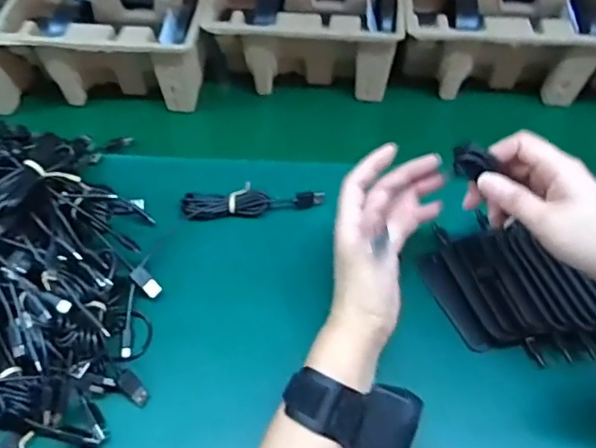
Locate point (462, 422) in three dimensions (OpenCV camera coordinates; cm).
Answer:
(13.3, 15.8, 45.6)

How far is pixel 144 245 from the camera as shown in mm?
521

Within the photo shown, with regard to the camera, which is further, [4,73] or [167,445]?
[4,73]

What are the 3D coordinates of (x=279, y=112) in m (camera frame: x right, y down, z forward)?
(-0.025, -0.152, 0.715)

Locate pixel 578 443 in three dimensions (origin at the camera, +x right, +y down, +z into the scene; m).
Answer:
(0.217, 0.168, 0.443)

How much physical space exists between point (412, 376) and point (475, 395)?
0.169 feet

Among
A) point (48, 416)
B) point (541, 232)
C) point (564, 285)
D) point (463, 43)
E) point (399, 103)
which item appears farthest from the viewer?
point (399, 103)

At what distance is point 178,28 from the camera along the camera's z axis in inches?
22.67

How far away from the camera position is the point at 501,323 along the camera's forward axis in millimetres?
467

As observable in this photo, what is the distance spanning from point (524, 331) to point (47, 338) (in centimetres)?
38.1

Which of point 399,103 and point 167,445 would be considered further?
point 399,103

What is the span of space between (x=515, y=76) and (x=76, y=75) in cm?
52.4

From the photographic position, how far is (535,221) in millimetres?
372

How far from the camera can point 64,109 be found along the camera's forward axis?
665 millimetres

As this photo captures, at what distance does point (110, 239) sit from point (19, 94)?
0.305 m

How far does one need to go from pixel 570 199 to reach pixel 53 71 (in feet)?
1.799

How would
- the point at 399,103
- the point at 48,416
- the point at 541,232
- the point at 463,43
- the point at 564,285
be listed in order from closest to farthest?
the point at 541,232 < the point at 48,416 < the point at 564,285 < the point at 463,43 < the point at 399,103

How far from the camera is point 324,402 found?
37.4cm

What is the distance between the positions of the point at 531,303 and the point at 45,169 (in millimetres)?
428

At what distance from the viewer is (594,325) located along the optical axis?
1.532 feet

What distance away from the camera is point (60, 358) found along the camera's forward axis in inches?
16.73

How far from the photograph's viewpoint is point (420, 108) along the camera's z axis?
704 millimetres
